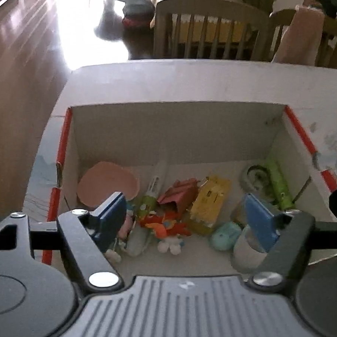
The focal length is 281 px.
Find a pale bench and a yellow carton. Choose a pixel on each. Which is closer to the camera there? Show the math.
Pale bench: at (189, 80), depth ≈ 57.5 cm
Yellow carton: at (210, 203), depth ≈ 31.7 cm
Depths: 31.7 < 57.5
Answer: yellow carton
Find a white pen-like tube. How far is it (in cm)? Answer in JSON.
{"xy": [156, 181], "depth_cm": 36.2}
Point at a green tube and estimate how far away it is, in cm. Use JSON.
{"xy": [279, 184], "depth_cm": 35.6}
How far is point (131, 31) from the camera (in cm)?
256.5
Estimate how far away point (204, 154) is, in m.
0.397
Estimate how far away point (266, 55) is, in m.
1.141
